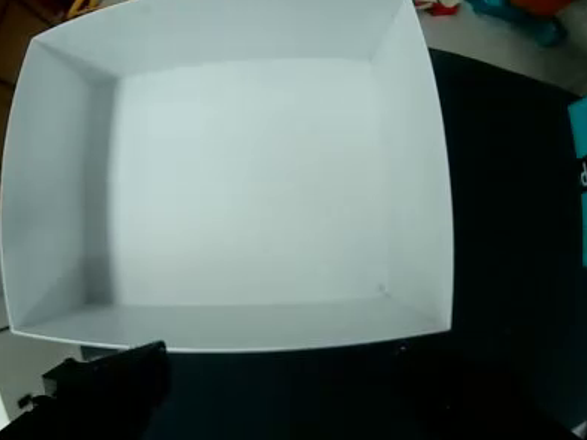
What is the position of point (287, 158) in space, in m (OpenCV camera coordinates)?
(-0.006, -0.068, 0.345)

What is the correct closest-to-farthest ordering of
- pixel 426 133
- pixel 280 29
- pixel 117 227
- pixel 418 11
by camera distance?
pixel 426 133
pixel 280 29
pixel 117 227
pixel 418 11

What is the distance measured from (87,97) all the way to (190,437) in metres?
0.468

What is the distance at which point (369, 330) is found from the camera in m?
0.226

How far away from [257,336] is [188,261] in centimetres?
14.5

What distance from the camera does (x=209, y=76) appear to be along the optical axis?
1.128 ft

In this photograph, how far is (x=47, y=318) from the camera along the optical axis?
0.241m

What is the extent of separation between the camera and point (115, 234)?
330 mm

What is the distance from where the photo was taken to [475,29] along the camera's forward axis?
1.197m

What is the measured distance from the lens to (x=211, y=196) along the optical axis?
33.8cm

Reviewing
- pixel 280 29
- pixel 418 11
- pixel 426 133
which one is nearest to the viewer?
pixel 426 133

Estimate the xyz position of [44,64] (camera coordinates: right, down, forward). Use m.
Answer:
(-0.262, -0.172, 0.227)

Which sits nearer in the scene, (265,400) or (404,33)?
(404,33)

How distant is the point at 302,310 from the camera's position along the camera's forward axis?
0.300 m

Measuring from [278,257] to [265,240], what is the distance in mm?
23

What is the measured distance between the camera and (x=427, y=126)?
0.763ft

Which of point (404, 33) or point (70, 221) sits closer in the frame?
point (404, 33)

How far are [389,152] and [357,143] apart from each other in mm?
40

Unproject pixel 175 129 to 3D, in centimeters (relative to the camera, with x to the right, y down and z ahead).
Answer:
(-13.6, -10.7, 33.9)

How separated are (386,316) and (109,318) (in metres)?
0.264

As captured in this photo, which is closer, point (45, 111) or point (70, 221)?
point (45, 111)

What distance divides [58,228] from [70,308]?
9.3 cm

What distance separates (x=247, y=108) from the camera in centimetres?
34.4
